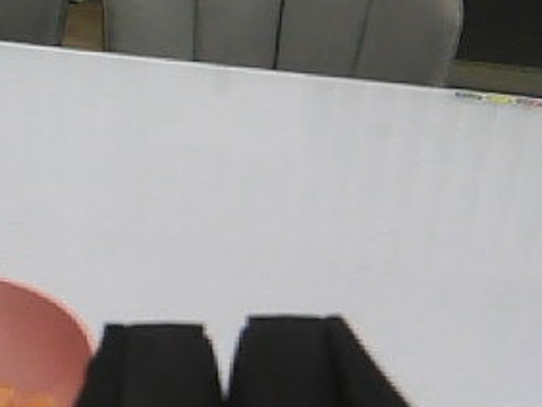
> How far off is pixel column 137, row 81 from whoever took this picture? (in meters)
0.833 meters
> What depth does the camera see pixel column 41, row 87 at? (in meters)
0.795 meters
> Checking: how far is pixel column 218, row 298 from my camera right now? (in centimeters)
52.3 centimeters
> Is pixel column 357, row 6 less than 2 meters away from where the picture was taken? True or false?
true
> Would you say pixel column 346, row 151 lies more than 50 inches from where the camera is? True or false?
false
